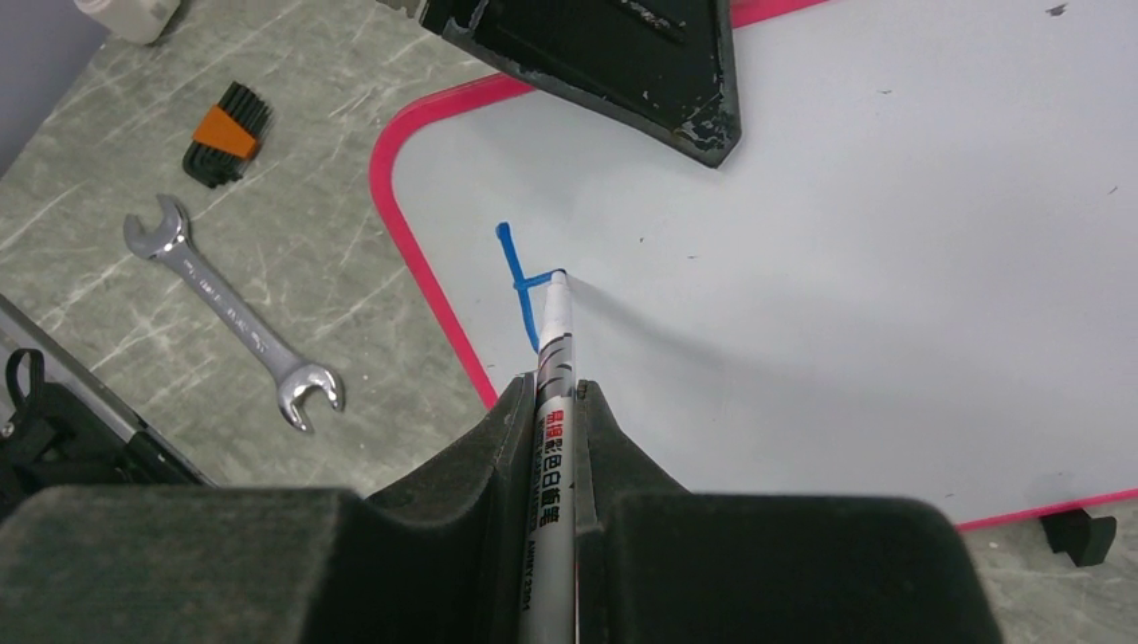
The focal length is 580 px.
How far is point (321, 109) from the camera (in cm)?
42.3
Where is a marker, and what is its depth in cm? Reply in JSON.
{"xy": [546, 569], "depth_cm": 8.8}
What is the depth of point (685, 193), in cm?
17.1
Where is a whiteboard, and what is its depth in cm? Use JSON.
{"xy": [855, 307], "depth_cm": 20.2}
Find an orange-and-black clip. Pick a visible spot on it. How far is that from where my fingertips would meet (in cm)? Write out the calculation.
Where the fingertips would meet: at (557, 392), depth ≈ 14.9 cm
Orange-and-black clip: at (231, 130), depth ≈ 42.2 cm
Forward = object depth − fingertip depth = 42.2 − 14.9 = 27.3 cm
Right of the fingertips ≈ -24.9 cm
Down from the fingertips ≈ -15.6 cm
Straight-line distance = √(forward² + right² + down²) = √(27.3² + (-24.9)² + (-15.6)²) = 40.1 cm
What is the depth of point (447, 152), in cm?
15.8
